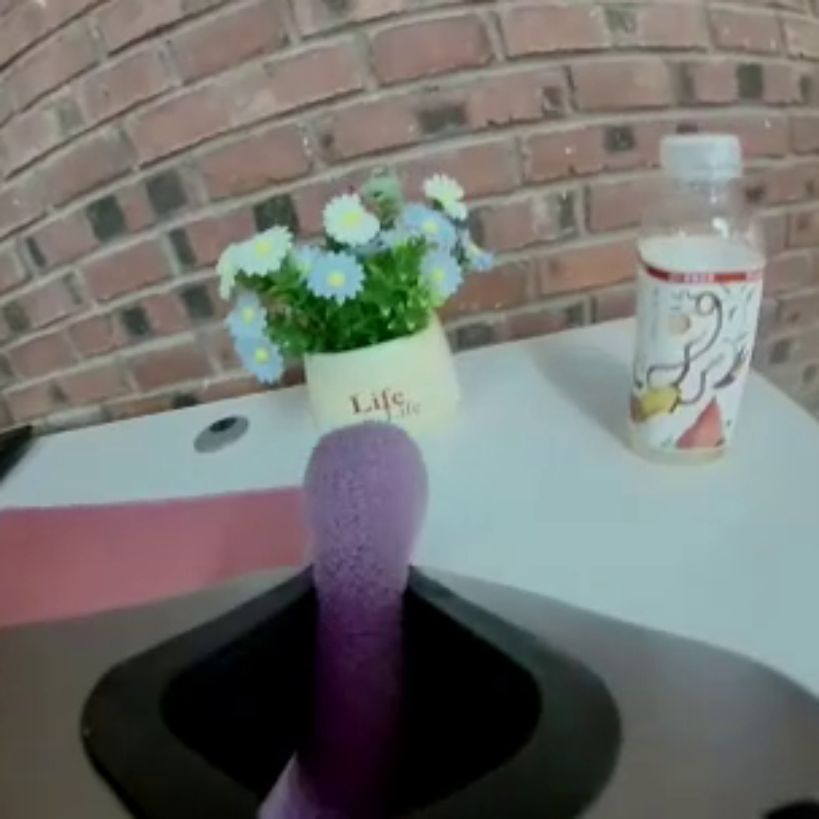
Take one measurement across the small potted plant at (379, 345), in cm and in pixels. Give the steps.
Real span ≈ 16.8 cm
Edge pixels: (324, 208), (412, 428)
Span in the image = sqrt((412 - 324)^2 + (428 - 208)^2) = 237 px
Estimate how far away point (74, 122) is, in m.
0.327
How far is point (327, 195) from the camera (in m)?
0.369
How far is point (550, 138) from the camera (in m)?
0.338
